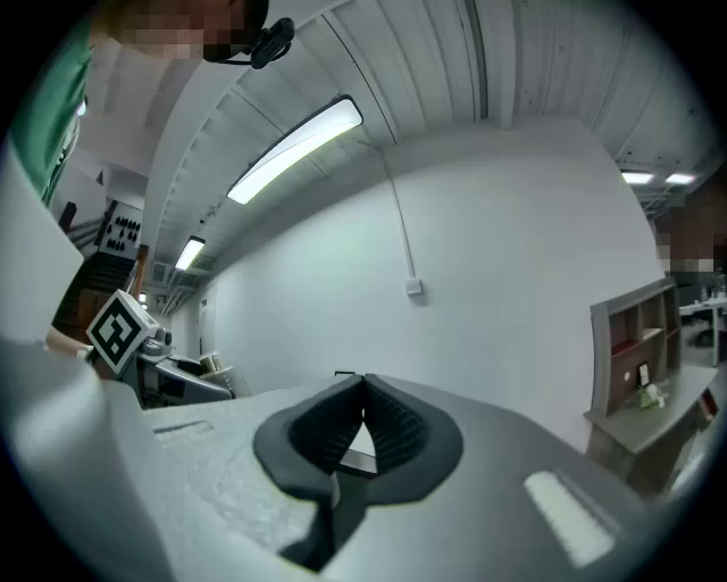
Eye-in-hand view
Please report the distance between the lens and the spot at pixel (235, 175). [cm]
122.0 cm
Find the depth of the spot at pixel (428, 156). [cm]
106.8 cm
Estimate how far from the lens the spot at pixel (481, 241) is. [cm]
86.3 cm
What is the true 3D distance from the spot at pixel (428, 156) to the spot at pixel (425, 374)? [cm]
151.7 cm
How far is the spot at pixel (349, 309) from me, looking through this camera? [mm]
1158 mm
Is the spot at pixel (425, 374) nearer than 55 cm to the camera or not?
no
